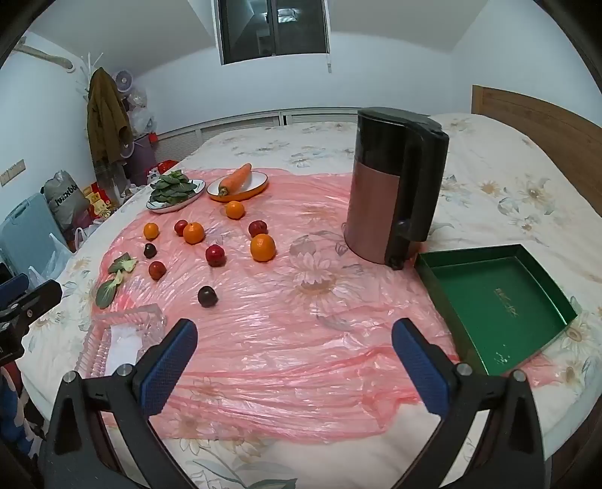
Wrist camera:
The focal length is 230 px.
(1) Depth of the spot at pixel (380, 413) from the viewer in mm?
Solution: 168 mm from the camera.
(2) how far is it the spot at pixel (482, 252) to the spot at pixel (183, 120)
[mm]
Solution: About 2368 mm, straight-line.
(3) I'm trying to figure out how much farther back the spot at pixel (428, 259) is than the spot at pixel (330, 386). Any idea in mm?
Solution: Close to 125 mm.
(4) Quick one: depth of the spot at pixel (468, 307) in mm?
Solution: I'd say 257 mm.
